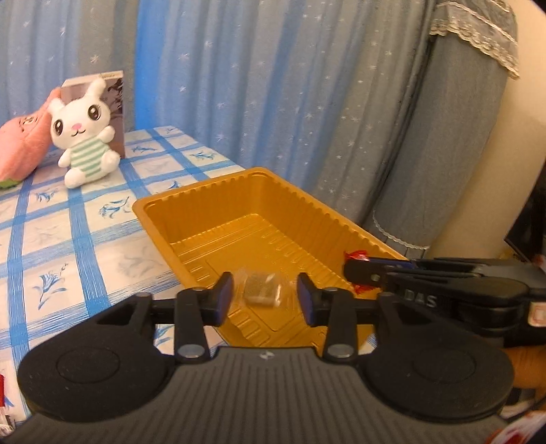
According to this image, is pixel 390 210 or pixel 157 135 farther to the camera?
pixel 390 210

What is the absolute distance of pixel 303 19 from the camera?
670 mm

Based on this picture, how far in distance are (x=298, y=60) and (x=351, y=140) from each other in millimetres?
460

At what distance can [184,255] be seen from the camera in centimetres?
30.4

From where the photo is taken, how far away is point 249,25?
1.976 feet

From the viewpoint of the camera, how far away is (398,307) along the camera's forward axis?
0.270 feet

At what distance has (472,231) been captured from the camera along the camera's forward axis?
97.1 cm

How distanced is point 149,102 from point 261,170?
0.501 m

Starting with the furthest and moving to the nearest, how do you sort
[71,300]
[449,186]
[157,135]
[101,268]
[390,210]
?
[390,210], [449,186], [157,135], [101,268], [71,300]

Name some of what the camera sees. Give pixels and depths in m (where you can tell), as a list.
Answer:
- clear wrapper (261, 290)
- pink plush (24, 137)
- empty orange plastic tray (191, 200): 0.318 m
- white plush rabbit (84, 137): 0.340 m
- red candy (355, 254)

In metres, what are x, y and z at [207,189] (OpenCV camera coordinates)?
(-0.078, -0.035, 0.331)

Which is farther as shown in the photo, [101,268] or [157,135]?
[157,135]

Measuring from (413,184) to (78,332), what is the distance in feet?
3.832

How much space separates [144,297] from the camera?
88mm

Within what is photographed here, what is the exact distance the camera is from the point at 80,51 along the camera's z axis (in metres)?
0.406

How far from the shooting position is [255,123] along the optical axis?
78.4cm

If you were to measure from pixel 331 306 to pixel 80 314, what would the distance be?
256 millimetres

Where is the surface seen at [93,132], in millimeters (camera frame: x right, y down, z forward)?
(-298, -145, 350)
